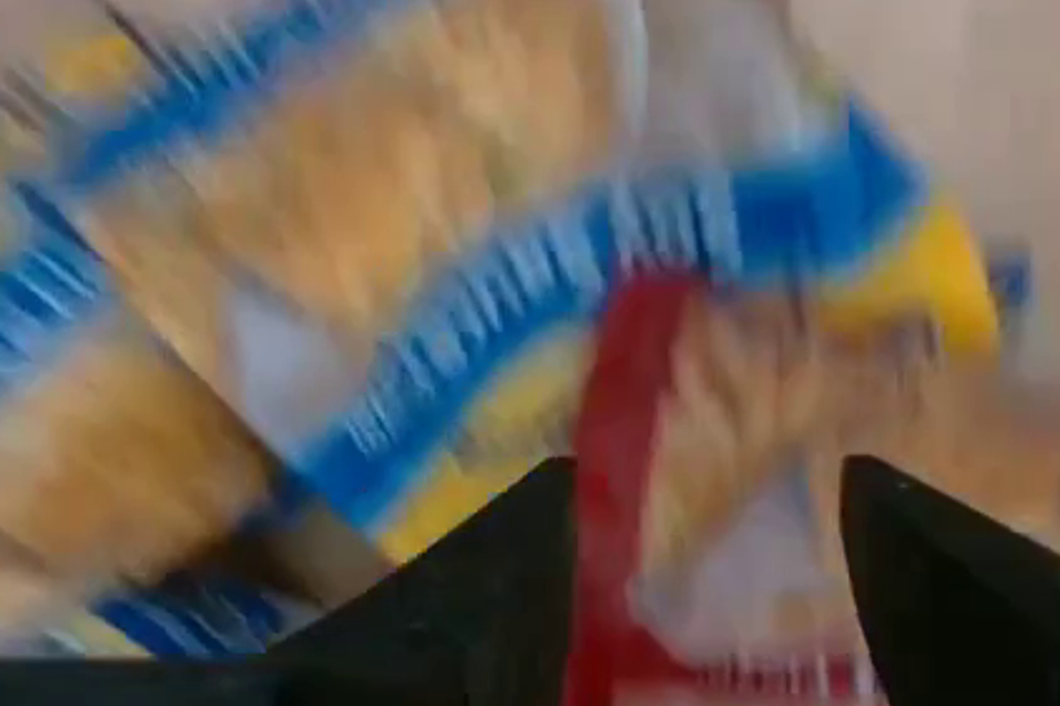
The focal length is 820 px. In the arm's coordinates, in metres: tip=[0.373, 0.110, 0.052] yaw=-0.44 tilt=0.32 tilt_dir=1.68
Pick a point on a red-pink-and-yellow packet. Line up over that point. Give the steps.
Red-pink-and-yellow packet: pixel (779, 516)
Spot straight below the gripper: (729, 449)
Offset right in the picture ≈ 0.009 m
Offset up in the picture ≈ -0.011 m
Picture right, in the arm's axes = (cos(yaw), sin(yaw)) = (cos(-0.44), sin(-0.44)) = (0.905, -0.426)
Picture up, in the arm's axes = (-sin(yaw), cos(yaw)) = (0.426, 0.905)
Move = offset right · picture right + offset up · picture up = 0.009 · (0.905, -0.426) + (-0.011) · (0.426, 0.905) = (0.003, -0.014) m
Goal = tip + move = (0.373, 0.110) + (0.003, -0.014) = (0.376, 0.096) m
Length of the move = √(0.003² + (-0.014)²) = 0.014 m
Lined up before moving (within 0.02 m)? 0.014 < 0.02, so yes
